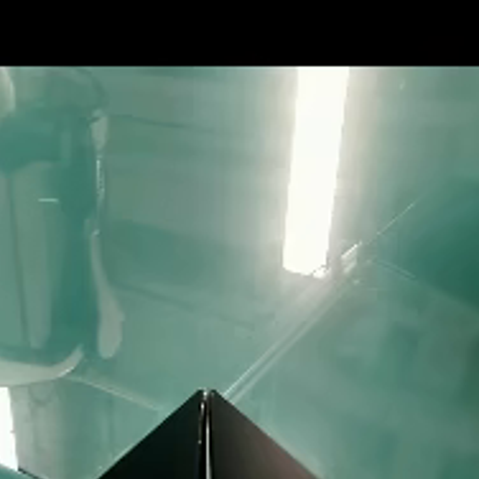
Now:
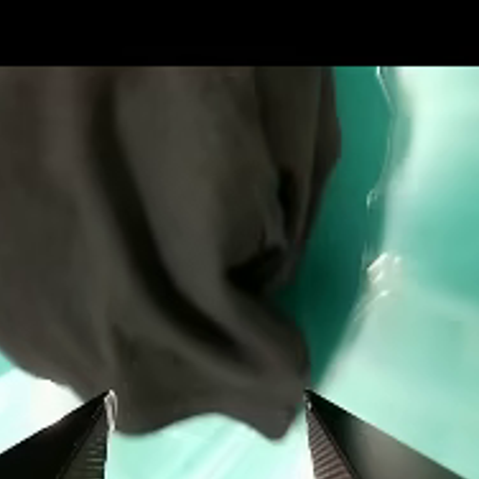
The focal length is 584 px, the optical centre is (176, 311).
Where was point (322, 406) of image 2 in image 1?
on the gripper
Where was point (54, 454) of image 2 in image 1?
on the gripper
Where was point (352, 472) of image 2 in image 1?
on the gripper
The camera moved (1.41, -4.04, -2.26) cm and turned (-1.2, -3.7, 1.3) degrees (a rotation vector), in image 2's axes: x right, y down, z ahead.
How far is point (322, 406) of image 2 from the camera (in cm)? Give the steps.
Same point in image 1: it moves with the camera, so can't triangulate
Depth by eye: about 15.1 cm
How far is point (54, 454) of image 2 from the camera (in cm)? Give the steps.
Same point in image 1: it moves with the camera, so can't triangulate
Depth by eye: about 12.3 cm
